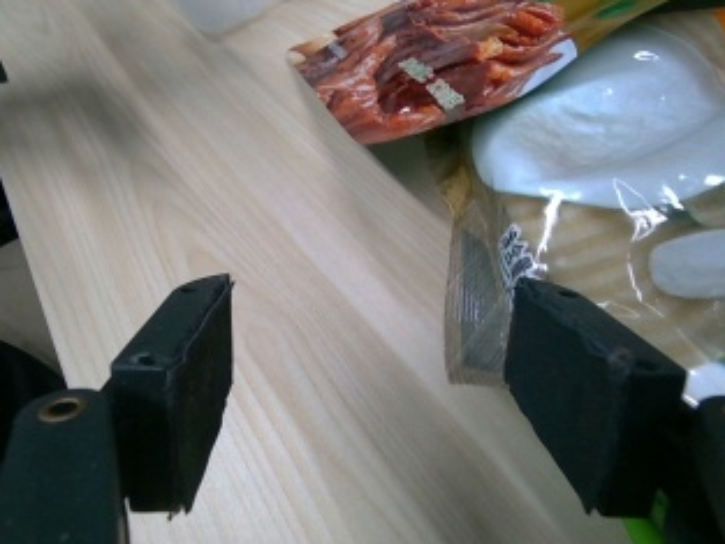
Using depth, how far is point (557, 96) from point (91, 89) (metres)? Roughly 0.29 metres in a straight line.
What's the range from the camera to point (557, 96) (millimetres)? 166 millimetres from the camera.
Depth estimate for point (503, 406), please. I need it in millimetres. Depth: 153 millimetres.
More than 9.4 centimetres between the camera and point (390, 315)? Yes
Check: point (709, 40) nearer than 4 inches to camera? No
